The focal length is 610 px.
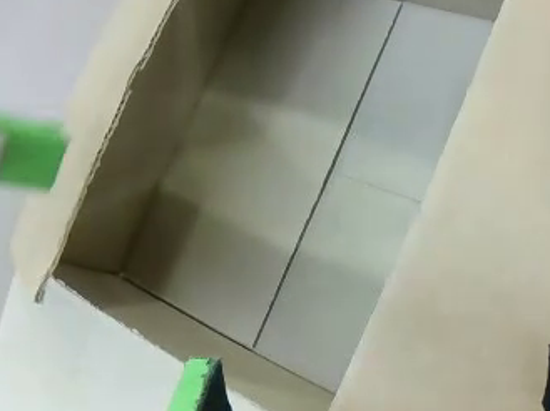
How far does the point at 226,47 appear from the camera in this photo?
437 mm

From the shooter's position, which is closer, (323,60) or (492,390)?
(492,390)

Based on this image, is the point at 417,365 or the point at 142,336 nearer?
the point at 417,365

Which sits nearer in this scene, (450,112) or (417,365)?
(417,365)

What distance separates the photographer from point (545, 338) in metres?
0.18

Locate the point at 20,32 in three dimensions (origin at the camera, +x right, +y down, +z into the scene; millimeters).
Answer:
(-268, -175, 576)

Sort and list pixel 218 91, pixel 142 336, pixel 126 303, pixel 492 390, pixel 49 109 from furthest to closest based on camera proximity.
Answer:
pixel 49 109 → pixel 218 91 → pixel 126 303 → pixel 142 336 → pixel 492 390

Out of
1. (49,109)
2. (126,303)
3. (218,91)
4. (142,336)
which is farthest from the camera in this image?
(49,109)

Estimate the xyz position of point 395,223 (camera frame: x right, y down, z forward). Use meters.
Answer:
(0.070, 0.010, 0.346)

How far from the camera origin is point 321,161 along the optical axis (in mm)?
378

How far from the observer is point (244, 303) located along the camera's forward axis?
14.93 inches

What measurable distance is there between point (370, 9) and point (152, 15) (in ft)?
0.60

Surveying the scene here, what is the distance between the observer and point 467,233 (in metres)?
0.19

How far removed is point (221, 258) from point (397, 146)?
0.441ft

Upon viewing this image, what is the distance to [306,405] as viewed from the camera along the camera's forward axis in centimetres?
28.3

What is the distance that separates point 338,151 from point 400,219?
61mm

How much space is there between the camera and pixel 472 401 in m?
0.19

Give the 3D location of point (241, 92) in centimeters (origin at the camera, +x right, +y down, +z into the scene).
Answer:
(-2.4, -7.9, 42.0)

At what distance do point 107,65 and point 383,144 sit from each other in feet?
0.56

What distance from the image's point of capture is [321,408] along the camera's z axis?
0.29 metres

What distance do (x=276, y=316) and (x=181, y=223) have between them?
0.10 meters

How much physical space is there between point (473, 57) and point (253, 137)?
0.505ft

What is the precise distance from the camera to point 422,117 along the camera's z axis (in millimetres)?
354
